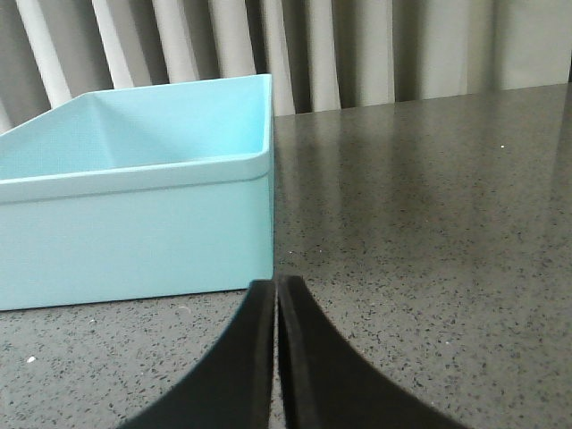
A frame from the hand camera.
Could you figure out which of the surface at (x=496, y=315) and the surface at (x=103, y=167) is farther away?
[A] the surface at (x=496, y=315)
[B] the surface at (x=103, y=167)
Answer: B
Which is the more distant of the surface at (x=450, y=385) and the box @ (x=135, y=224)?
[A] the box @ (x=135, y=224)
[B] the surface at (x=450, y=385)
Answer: A
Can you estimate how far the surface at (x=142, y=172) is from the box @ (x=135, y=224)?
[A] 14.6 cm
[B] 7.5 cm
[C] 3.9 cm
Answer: C
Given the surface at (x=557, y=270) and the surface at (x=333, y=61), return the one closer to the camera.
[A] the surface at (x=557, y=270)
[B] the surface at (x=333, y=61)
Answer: A
